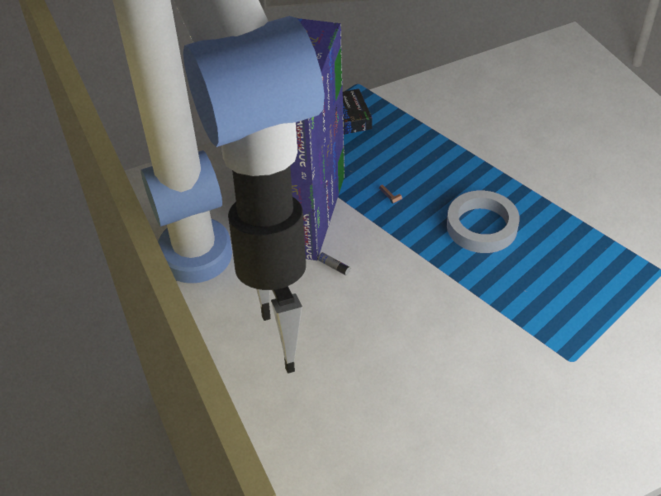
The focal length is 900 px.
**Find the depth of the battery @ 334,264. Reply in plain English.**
The scene depth at the battery @ 334,264 is 1.3 meters.

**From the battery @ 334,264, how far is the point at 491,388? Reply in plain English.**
A string stretched from the battery @ 334,264 to the point at 491,388 would measure 0.3 meters.

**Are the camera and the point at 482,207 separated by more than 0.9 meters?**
yes

